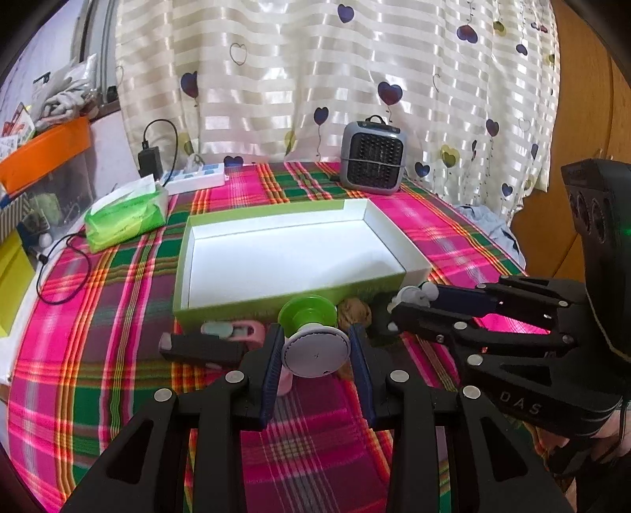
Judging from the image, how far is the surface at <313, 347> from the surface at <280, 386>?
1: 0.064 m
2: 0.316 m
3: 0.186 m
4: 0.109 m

1

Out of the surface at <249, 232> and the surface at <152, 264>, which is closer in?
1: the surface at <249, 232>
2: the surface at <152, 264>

2

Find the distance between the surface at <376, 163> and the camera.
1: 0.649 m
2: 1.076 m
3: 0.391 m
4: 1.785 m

3

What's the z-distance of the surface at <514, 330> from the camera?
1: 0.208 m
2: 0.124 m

1

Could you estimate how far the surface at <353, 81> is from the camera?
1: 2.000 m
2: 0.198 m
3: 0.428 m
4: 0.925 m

3

